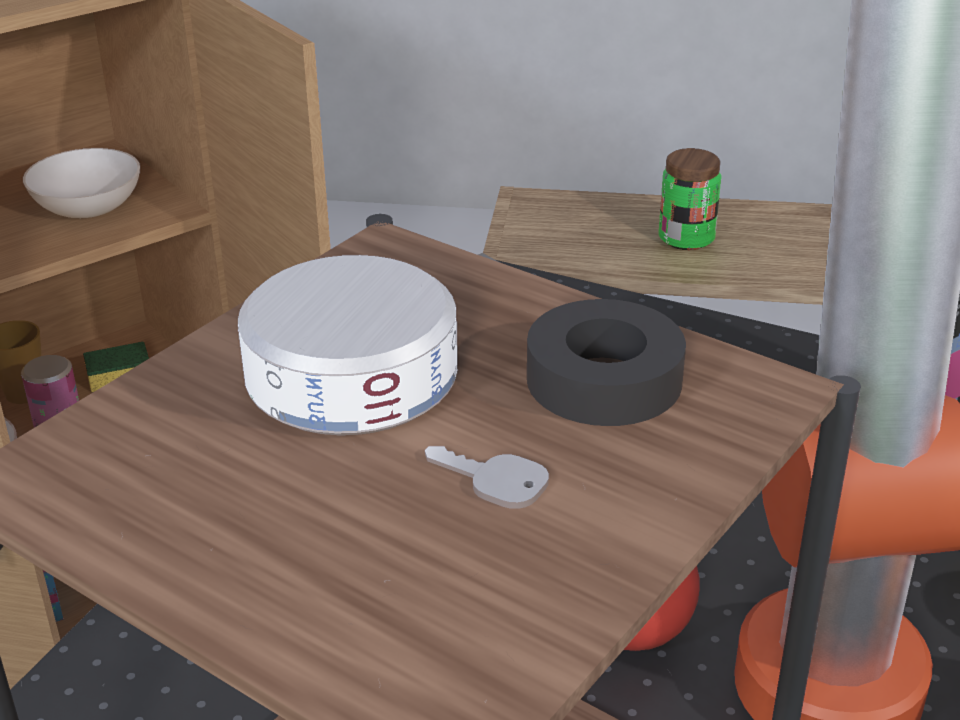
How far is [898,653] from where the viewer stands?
0.729 meters

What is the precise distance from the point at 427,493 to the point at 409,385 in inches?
1.75

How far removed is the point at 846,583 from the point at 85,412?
37.5 cm

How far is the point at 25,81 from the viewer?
6.090 feet

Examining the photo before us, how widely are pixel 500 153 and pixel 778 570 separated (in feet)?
7.653

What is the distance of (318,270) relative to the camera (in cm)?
54.9

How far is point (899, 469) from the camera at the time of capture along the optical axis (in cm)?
63.2

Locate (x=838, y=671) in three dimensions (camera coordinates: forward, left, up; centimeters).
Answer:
(70.4, -18.6, -16.2)

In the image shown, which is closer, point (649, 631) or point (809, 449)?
point (809, 449)

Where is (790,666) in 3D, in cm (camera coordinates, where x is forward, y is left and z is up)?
(62.3, -14.3, -14.1)

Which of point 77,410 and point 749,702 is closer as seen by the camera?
point 77,410

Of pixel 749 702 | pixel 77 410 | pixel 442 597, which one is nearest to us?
pixel 442 597

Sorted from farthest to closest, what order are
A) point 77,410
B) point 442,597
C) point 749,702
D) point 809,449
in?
point 749,702 → point 809,449 → point 77,410 → point 442,597

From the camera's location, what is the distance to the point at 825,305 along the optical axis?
62.6 centimetres

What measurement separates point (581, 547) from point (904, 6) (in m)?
0.259

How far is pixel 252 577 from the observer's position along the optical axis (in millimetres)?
451

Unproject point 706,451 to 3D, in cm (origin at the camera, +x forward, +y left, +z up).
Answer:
(50.5, -8.4, -3.4)

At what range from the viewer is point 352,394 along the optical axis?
50.0cm

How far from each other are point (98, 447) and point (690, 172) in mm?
1090

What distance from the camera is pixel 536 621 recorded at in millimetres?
433

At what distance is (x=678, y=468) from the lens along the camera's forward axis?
1.631 feet

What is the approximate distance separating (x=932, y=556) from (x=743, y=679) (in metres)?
0.184
